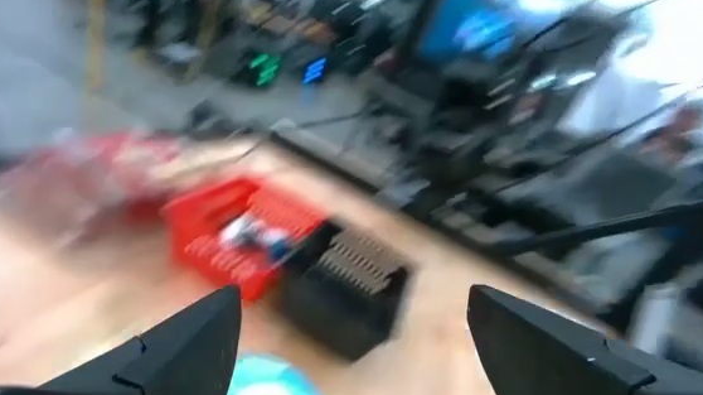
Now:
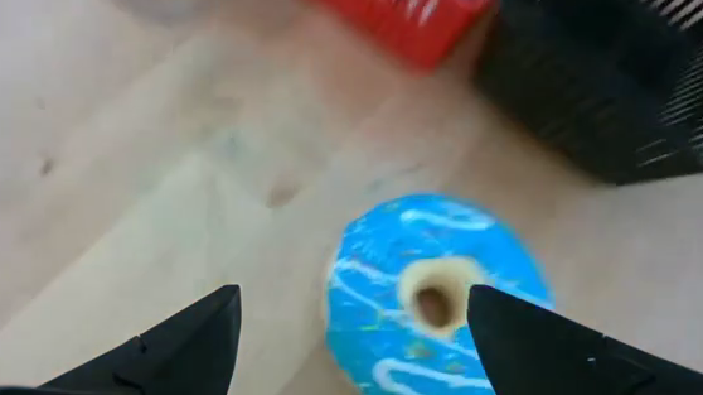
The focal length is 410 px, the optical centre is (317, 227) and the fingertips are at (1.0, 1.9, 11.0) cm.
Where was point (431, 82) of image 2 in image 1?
[251, 311]
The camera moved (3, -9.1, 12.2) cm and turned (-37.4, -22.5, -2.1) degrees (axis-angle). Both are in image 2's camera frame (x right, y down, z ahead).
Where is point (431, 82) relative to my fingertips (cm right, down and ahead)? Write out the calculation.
Match in image 1: (251, 311)
Lens distortion: small
Corrected for the turn = (251, 311) rotated by (37.4, 22.5, 2.1) degrees = (424, 24)
Disparity in y = 24 - 82 = -58 px
Pixels from centre = 24 - 227 = -203 px
Depth = (focal length · move down - pixels from centre · move ahead) / disparity = (410 · (-9.1) - (-203) · 12.2) / (-58) = (-3731 - (-2476.6)) / (-58) = -1254.4 / (-58) = 21.6 cm
Right of the camera = (x - centre x) · depth / focal length = (431 - 317) · 21.6 / 410 = 6.0 cm
Down from the camera = (y - centre y) · depth / focal length = (82 - 227) · 21.6 / 410 = -7.6 cm
From the fingertips = (right, down, depth) - fingertips = (6.0, -7.6, 21.6) - (1.0, 1.9, 11.0) = (5.0, -9.5, 10.6) cm
If I closed now, would that point be between the fingertips? no
